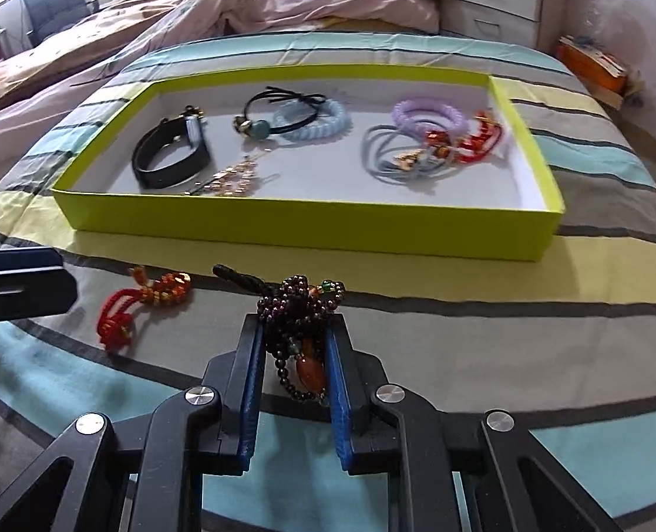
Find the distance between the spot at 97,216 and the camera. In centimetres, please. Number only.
17.4

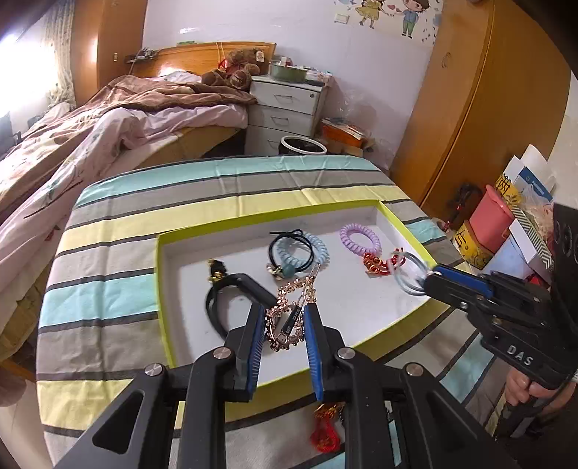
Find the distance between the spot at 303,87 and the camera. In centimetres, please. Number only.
101.8

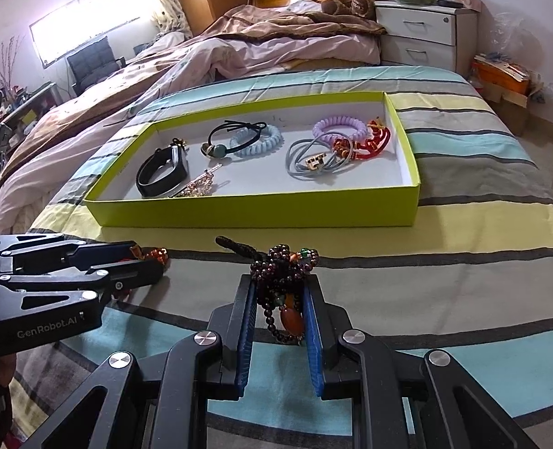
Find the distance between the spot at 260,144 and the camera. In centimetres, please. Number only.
25.5

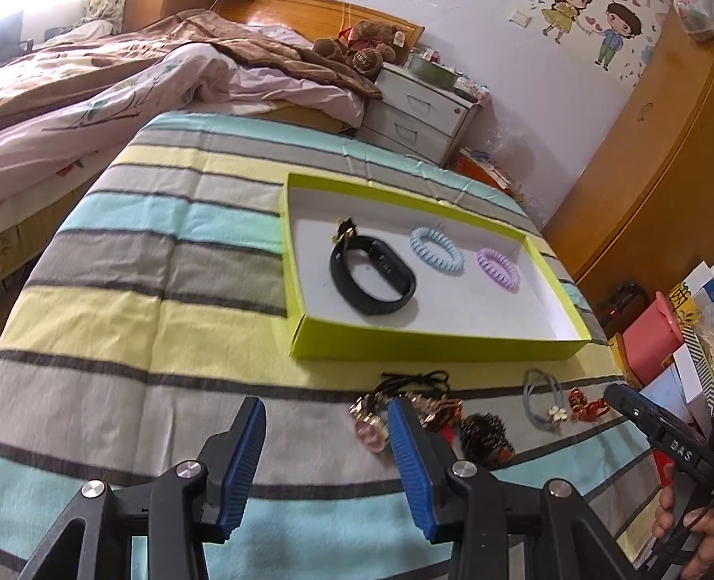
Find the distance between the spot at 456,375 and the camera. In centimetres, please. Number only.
21.1

